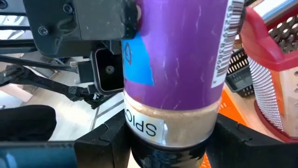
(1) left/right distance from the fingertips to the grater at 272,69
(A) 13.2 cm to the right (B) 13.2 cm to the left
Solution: A
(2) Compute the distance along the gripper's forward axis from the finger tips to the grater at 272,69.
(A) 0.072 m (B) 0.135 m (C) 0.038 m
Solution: A
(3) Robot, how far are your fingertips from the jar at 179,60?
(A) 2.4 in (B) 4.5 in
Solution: A
